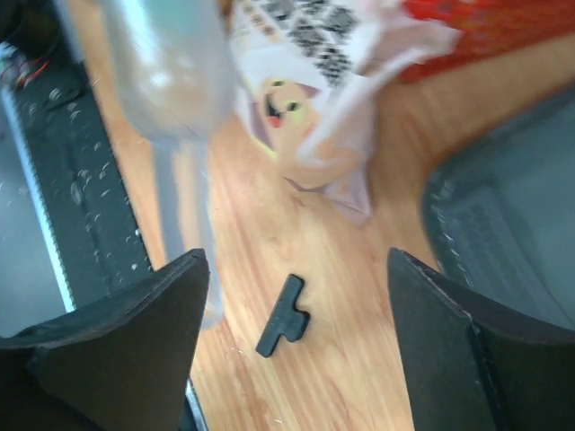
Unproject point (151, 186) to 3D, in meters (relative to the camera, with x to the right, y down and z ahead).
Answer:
(-0.176, -0.038, 0.504)

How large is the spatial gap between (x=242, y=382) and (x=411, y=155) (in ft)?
1.104

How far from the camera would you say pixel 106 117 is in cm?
52.4

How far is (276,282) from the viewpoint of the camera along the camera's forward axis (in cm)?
46.5

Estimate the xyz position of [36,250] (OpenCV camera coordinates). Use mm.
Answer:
(-337, 48, 522)

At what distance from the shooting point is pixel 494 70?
437mm

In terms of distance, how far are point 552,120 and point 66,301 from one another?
591 mm

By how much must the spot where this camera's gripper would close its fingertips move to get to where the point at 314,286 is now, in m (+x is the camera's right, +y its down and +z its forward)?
(0.034, 0.067, 0.307)

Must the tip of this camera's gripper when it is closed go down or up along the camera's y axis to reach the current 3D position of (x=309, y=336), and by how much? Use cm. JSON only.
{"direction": "down", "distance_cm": 12.5}

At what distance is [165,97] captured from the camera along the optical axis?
0.178m

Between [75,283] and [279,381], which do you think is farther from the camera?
[75,283]

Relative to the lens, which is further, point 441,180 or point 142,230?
point 142,230

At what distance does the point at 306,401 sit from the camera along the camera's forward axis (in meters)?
0.448

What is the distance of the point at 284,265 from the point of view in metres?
0.465

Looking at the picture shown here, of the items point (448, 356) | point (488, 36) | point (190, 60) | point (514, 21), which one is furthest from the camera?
point (488, 36)

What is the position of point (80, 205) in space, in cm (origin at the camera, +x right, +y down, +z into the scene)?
(-27.4, -1.4, 51.6)

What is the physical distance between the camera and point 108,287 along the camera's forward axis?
0.500 metres

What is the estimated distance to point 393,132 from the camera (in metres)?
0.453

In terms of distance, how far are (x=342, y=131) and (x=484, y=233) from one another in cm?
17.1

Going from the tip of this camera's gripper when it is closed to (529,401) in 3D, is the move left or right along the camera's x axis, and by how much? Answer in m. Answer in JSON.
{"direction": "right", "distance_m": 0.037}

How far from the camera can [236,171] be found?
48.5 centimetres

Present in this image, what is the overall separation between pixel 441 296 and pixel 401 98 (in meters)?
0.407

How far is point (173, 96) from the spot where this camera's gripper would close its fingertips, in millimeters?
92

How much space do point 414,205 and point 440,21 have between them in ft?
0.721

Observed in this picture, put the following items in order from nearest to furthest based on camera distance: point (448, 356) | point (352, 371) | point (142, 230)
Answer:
point (448, 356), point (352, 371), point (142, 230)
